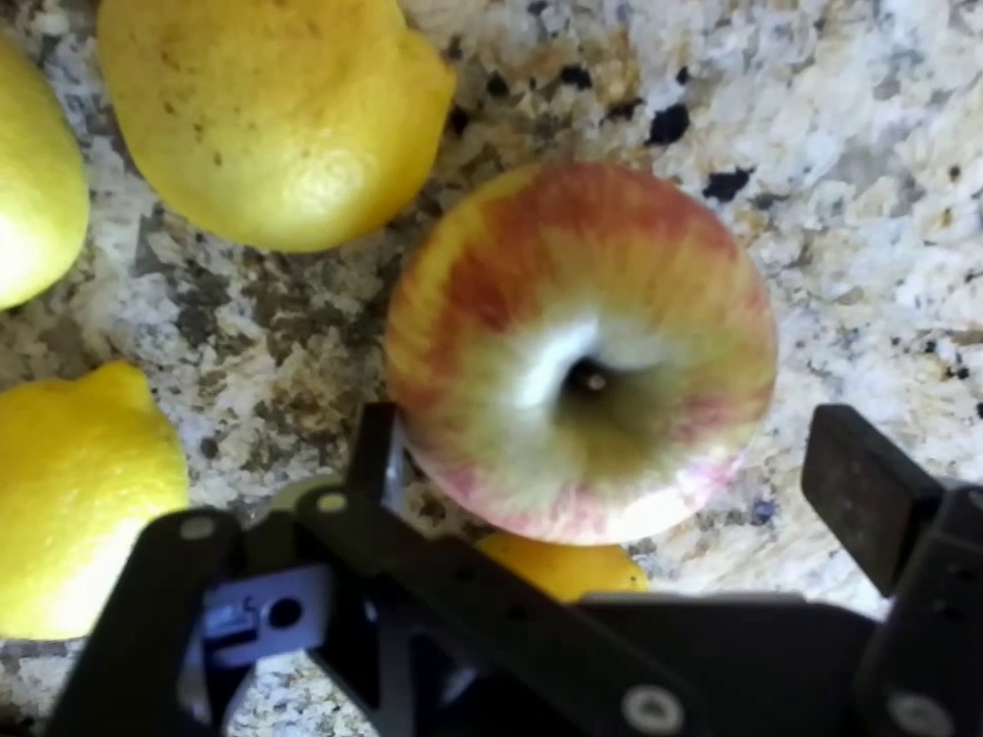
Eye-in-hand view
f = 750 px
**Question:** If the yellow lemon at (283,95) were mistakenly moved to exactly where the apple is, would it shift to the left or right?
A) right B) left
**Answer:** A) right

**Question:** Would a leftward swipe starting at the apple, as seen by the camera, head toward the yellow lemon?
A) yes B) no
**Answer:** A) yes

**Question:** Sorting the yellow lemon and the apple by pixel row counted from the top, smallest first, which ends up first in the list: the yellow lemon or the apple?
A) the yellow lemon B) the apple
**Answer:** A) the yellow lemon

